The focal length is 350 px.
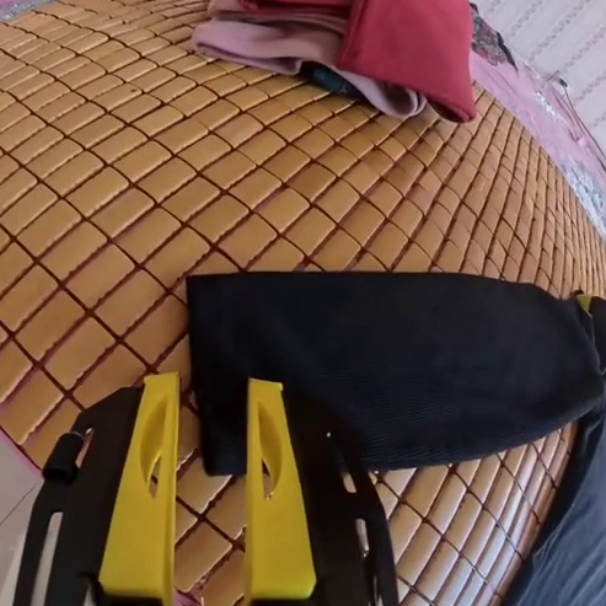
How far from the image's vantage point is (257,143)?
0.28 metres

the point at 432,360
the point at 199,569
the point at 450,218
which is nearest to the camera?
the point at 199,569

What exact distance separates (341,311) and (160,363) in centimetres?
12.0

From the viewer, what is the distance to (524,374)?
11.53 inches

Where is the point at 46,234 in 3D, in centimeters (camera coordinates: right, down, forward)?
(-16.0, -5.3, 18.3)

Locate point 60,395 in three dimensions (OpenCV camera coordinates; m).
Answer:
(-0.131, 0.047, 0.152)

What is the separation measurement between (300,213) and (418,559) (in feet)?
0.87

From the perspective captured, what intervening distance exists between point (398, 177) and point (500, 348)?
7.12 inches

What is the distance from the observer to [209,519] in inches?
6.20

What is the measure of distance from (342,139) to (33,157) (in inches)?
10.56

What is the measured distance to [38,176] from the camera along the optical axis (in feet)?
0.64

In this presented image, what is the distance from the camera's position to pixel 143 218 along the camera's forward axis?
21.3cm

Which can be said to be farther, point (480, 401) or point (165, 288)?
point (480, 401)

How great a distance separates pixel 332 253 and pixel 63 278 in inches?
7.24

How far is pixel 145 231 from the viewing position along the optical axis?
210 mm

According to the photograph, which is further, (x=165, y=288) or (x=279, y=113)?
(x=279, y=113)

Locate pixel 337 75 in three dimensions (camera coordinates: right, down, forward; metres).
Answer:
(0.047, -0.237, 0.332)

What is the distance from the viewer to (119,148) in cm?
22.9

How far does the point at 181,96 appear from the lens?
0.28 m

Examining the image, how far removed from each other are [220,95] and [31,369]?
282 millimetres

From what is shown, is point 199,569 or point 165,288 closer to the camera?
point 199,569

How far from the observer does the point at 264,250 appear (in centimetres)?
23.7

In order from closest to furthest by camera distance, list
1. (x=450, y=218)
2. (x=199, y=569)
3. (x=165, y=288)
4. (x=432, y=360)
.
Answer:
(x=199, y=569) → (x=165, y=288) → (x=432, y=360) → (x=450, y=218)
